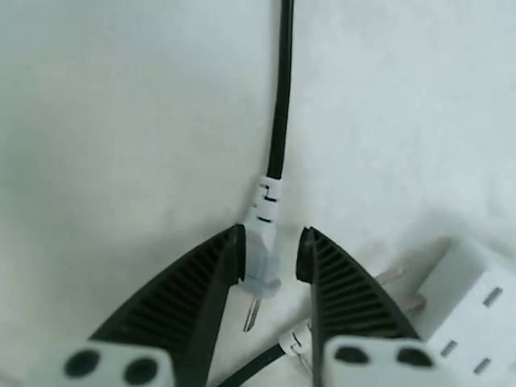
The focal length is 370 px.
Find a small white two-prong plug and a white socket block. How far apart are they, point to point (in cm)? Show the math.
Small white two-prong plug: at (262, 243), depth ≈ 14.0 cm
White socket block: at (476, 302), depth ≈ 12.2 cm
Offset in the image plane ≈ 7.3 cm
Depth offset = 14.0 - 12.2 = 1.8 cm
Total distance = √(offset in the image plane² + depth offset²) = √(7.3² + 1.8²) = 7.5 cm
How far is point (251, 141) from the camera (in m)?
0.134
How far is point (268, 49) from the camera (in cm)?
12.3
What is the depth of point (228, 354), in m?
0.162
